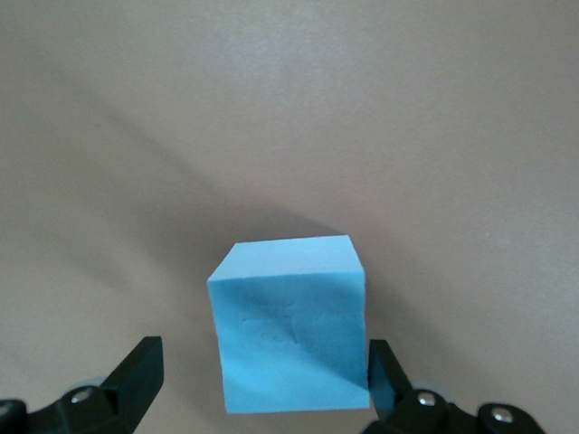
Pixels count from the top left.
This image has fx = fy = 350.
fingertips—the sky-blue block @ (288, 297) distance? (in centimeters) 4.2 centimeters, roughly.
